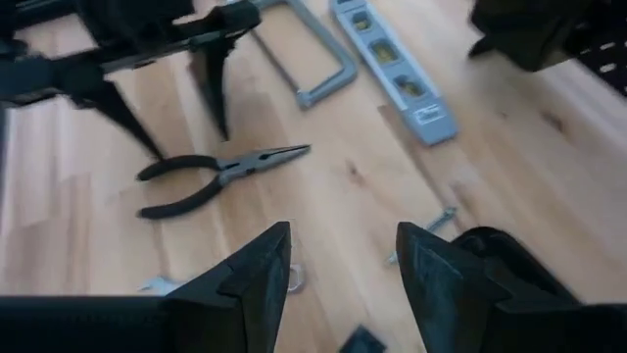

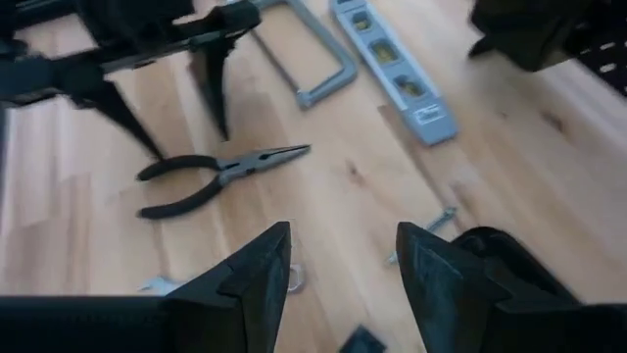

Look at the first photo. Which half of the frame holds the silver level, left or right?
right
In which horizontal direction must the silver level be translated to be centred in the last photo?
left
